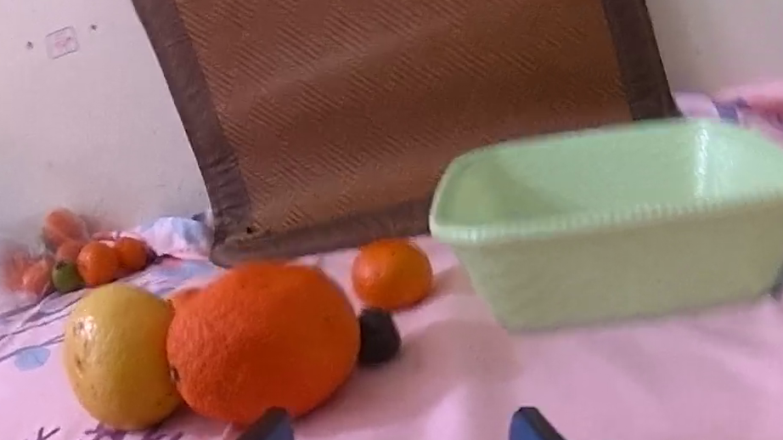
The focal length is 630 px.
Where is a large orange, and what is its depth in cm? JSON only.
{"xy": [273, 334], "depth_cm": 22.3}
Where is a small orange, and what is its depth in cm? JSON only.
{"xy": [391, 273], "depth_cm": 31.1}
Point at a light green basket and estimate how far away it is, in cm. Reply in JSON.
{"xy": [645, 219], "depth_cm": 21.9}
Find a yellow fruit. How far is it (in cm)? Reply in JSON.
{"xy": [116, 364], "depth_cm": 23.5}
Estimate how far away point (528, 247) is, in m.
0.235
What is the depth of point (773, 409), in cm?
18.0
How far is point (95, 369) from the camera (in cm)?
23.5
